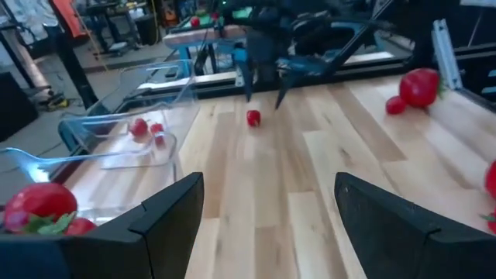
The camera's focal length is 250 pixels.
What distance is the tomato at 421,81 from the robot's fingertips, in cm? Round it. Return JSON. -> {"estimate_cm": 44}
